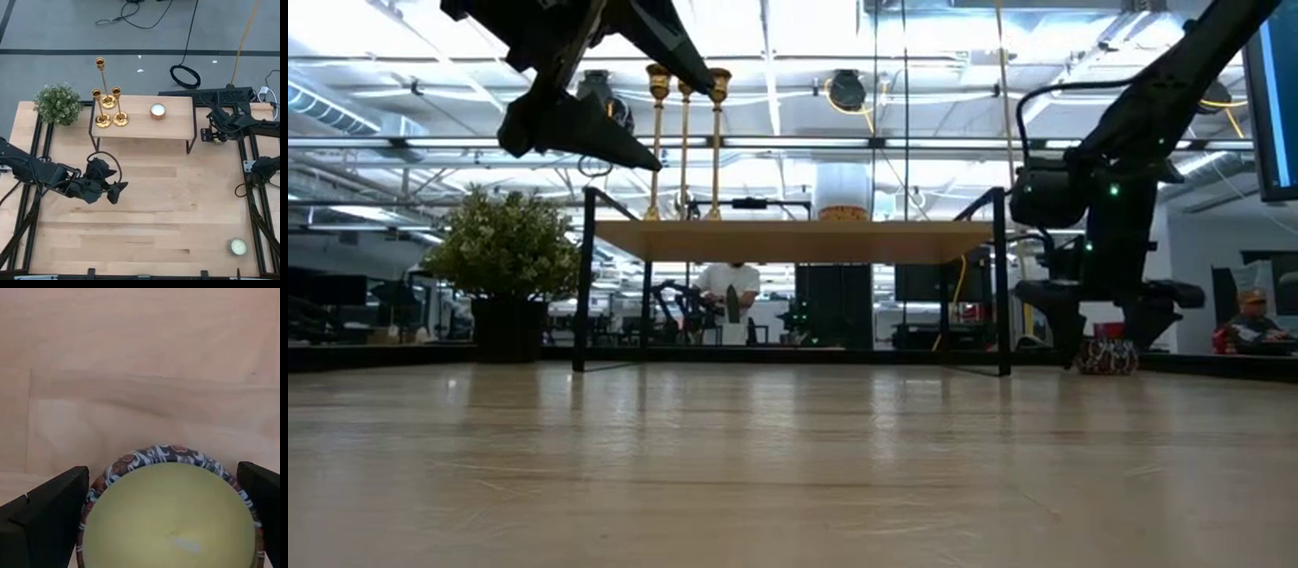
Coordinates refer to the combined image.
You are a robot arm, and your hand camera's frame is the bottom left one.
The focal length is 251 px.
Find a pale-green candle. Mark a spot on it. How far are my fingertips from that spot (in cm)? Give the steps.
Where the fingertips would meet: pixel (162, 471), depth ≈ 10.9 cm
Pale-green candle: pixel (170, 516), depth ≈ 7.9 cm
Ahead = object depth - fingertip depth = 7.9 - 10.9 = -3.0 cm
Right of the fingertips ≈ -0.1 cm
Down from the fingertips ≈ 0.9 cm
Total distance = sqrt(ahead^2 + right^2 + down^2) = sqrt((-3.0)^2 + (-0.1)^2 + 0.9^2) = 3.1 cm
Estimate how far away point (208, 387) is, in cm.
11.6
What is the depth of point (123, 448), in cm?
11.6
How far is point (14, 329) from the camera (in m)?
0.117
